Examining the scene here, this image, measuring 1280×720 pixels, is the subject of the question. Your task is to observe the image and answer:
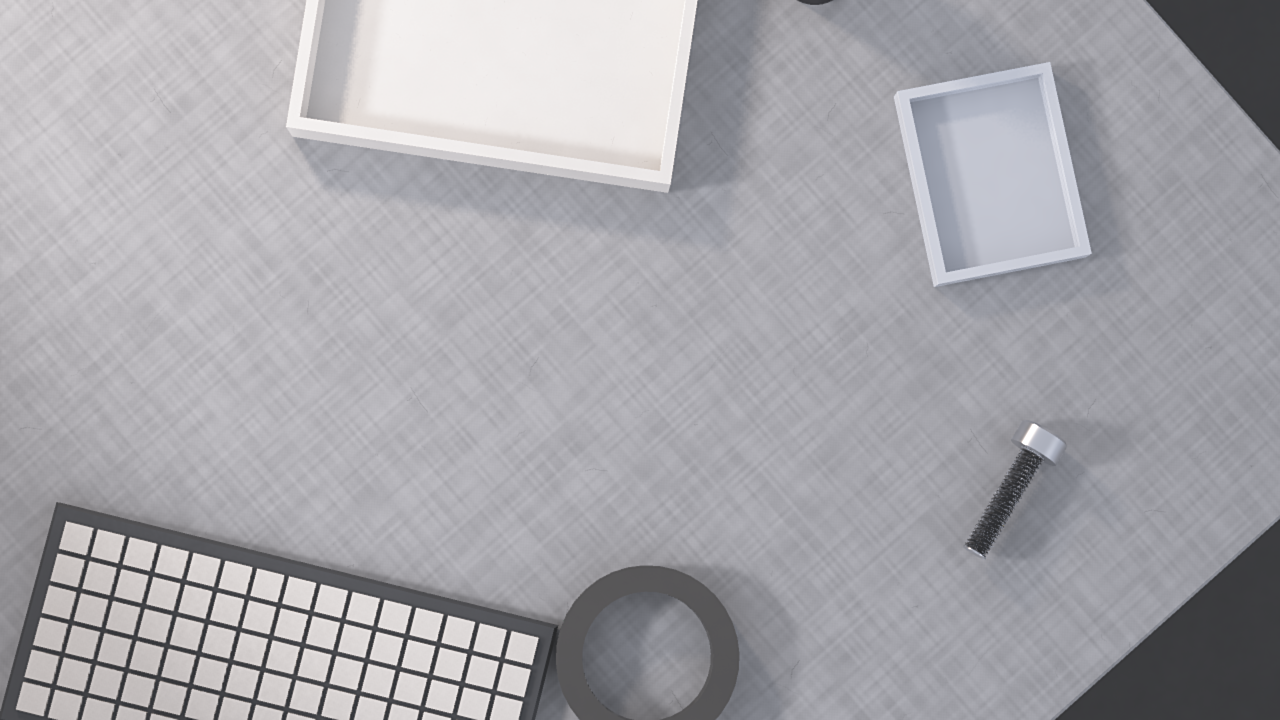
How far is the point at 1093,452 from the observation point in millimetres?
1396

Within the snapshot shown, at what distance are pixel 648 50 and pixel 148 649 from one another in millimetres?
460

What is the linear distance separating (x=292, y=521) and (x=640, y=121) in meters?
0.315

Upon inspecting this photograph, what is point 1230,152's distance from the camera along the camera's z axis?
141.5 cm

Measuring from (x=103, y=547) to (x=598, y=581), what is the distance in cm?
28.8

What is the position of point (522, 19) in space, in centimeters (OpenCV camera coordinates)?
(-7.1, -20.4, 140.5)

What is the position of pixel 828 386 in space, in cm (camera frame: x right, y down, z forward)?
(11.2, 1.6, 139.5)

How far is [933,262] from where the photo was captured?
4.552 ft

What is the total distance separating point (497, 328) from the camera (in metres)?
1.392

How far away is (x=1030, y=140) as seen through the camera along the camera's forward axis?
140.9 centimetres

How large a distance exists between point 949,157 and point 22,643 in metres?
0.616

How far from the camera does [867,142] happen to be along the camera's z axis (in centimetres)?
140.8

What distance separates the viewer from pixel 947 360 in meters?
1.398

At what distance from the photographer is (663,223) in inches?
55.13

